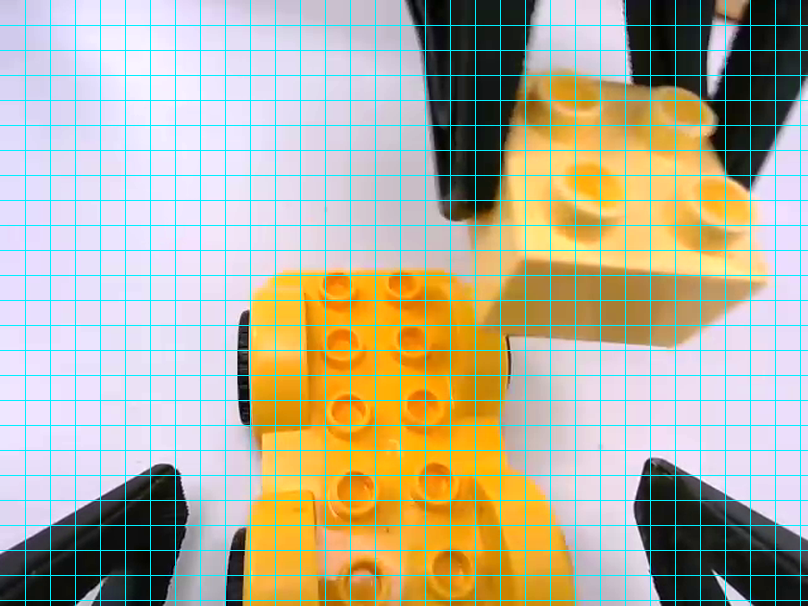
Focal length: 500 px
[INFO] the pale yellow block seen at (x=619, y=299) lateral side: right
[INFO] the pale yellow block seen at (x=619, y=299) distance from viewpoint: 6.3 cm
